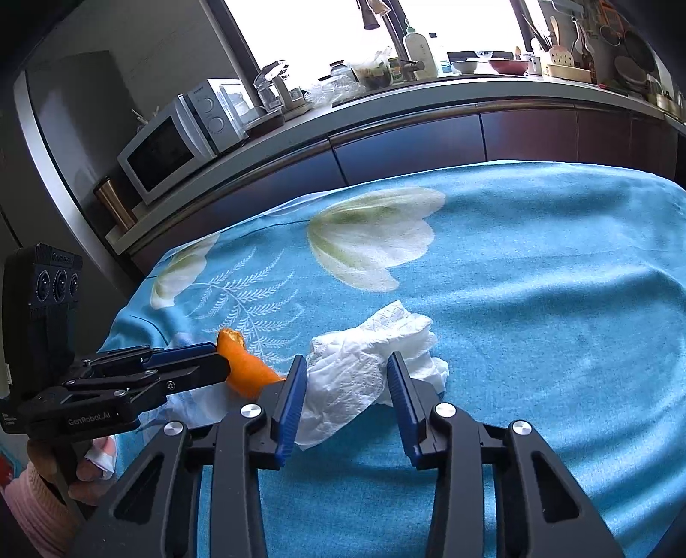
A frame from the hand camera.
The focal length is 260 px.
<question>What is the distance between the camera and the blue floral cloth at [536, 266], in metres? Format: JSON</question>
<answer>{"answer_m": 0.141}</answer>
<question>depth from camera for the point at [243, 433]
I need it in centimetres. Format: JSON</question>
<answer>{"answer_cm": 6.7}</answer>
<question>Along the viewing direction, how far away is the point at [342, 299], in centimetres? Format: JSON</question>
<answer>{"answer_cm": 18.7}</answer>
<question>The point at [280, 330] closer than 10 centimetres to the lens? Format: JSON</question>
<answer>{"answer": false}</answer>
